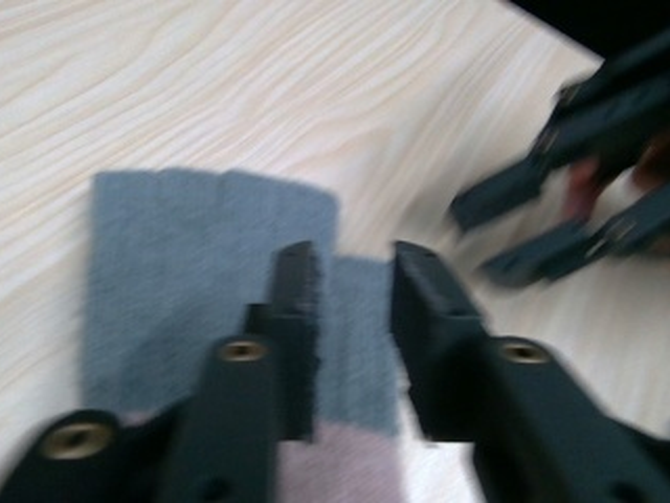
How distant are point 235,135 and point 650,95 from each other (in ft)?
0.564

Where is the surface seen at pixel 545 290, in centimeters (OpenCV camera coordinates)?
(10.2, 1.9, 22.5)

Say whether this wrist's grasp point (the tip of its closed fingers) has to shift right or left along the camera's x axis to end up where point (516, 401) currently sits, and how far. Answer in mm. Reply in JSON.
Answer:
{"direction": "right", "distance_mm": 19}

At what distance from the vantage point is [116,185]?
17.9 cm

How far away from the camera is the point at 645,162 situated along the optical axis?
21.3 cm

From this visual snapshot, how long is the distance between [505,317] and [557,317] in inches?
1.14

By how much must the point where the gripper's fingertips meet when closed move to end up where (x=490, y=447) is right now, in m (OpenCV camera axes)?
(0.018, 0.023, -0.044)

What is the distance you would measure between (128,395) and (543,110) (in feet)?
0.991

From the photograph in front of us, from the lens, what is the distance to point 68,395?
0.455ft

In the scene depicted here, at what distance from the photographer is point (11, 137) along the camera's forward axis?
0.179 meters

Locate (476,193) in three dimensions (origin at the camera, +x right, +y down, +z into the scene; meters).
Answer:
(0.057, -0.023, 0.186)

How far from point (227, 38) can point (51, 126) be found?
11.1 cm

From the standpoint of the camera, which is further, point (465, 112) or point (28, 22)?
point (465, 112)

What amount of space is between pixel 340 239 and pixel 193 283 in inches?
2.65

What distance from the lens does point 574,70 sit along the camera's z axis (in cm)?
35.3

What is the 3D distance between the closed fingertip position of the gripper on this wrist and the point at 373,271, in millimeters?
87

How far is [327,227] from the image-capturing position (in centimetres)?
20.4

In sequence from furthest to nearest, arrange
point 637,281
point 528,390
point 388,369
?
point 637,281 → point 388,369 → point 528,390

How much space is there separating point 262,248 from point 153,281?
0.149 ft

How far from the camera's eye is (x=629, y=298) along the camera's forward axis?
0.784 feet

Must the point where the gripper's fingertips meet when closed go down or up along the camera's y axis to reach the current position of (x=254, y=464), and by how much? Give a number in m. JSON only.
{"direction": "down", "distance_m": 0.017}

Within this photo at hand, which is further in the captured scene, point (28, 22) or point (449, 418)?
point (28, 22)

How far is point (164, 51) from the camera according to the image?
0.233m

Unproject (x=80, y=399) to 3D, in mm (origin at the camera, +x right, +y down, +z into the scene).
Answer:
(-81, 47, 139)

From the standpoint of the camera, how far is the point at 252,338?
0.075 meters

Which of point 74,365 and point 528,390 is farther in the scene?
point 74,365

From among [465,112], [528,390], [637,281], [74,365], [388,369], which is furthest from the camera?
[465,112]
